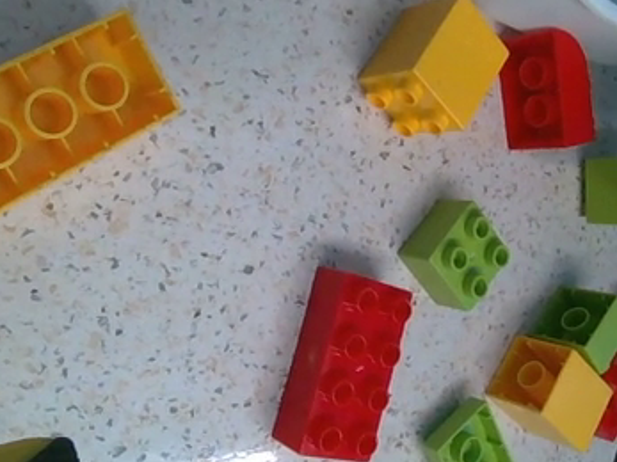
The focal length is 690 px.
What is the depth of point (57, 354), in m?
0.203
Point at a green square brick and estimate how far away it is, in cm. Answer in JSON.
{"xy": [587, 320], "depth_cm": 30.7}
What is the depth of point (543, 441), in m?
0.332
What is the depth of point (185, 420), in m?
0.227
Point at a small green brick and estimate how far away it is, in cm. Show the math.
Pixel: (456, 254)
Opposite edges: (427, 290), (485, 218)
Apparent size = sqrt((485 - 427)^2 + (290 - 218)^2) = 92 px
Physical size ≈ 3.6 cm
Depth = focal length * physical size / apparent size = 690 * 3.6 / 92 = 27.0 cm
